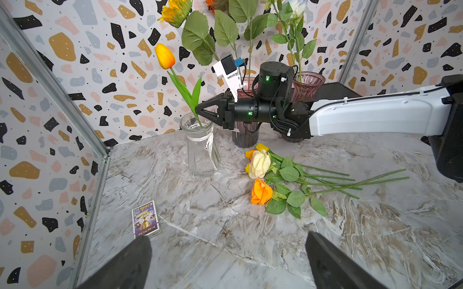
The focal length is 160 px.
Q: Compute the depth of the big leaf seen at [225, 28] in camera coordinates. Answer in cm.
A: Roughly 45.6 centimeters from the viewpoint.
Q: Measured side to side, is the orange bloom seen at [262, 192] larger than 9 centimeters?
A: no
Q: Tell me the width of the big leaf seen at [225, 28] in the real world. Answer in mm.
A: 66 millimeters, roughly.
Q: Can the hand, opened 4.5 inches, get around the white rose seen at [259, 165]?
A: yes
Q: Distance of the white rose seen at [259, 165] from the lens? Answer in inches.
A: It's about 18.2 inches away.
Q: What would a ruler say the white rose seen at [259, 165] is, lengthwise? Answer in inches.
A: Approximately 3.3 inches.
